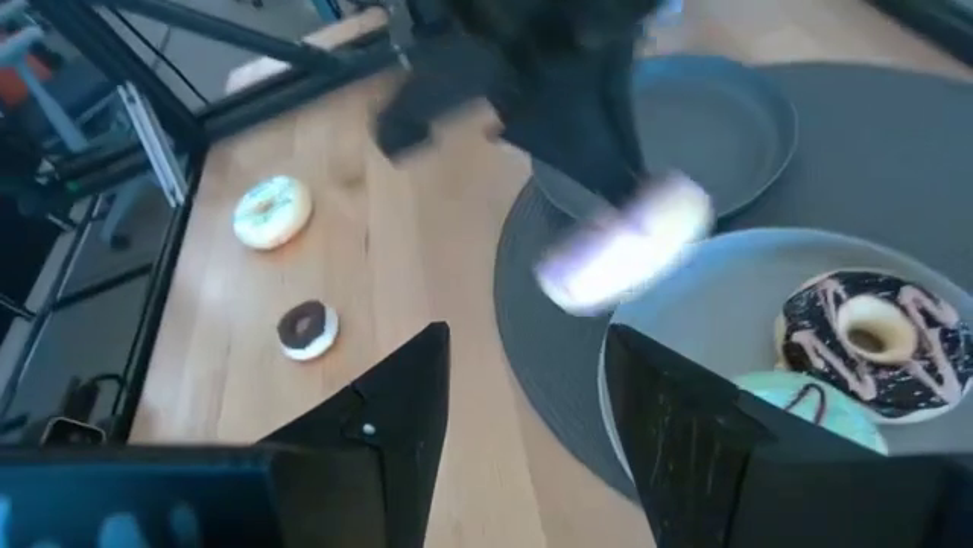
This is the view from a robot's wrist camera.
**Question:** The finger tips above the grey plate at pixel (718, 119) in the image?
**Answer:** no

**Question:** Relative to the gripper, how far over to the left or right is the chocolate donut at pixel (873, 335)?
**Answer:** right: 0.19 m

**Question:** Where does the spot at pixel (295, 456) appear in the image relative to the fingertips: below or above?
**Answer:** below

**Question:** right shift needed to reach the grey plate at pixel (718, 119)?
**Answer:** yes

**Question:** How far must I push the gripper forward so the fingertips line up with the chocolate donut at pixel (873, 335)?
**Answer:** 0.13 m

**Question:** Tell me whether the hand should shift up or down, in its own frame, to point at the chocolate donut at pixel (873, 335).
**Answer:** down

